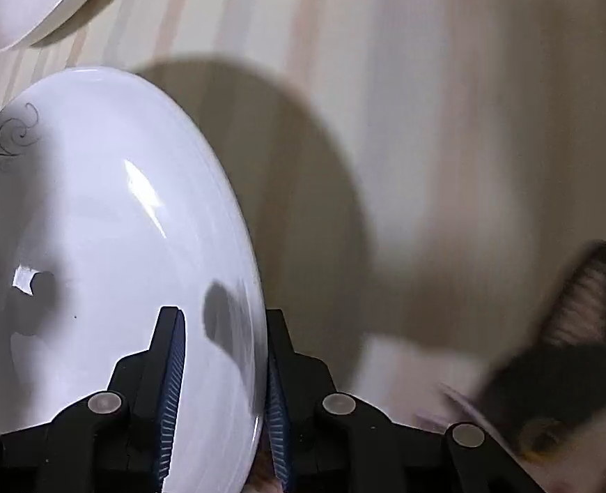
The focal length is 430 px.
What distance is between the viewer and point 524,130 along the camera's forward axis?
12.8 centimetres

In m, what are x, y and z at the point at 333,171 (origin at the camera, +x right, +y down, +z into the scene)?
(0.011, -0.027, 0.154)

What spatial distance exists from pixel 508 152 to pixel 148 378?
125 mm

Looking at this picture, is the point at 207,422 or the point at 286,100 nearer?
the point at 207,422

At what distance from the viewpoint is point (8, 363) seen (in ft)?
0.564

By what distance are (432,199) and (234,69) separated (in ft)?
0.331

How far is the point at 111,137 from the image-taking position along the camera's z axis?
0.148 m

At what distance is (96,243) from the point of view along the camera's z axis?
16.1 cm

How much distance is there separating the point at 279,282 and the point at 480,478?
4.24 inches

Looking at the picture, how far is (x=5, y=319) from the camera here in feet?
0.571

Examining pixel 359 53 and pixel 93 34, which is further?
pixel 93 34

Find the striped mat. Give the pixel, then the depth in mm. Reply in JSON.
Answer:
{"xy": [464, 99], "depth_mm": 137}

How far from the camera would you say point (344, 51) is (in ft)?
0.509

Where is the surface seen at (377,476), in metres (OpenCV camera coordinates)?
(0.013, 0.037, 0.063)

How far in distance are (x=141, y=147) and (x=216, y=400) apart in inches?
3.65

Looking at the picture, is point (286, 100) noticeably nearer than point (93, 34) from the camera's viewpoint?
Yes

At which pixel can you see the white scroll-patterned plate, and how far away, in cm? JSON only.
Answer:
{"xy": [95, 225], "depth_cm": 16.1}

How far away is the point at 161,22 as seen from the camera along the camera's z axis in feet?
0.644

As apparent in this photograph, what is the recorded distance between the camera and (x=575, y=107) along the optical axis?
120mm
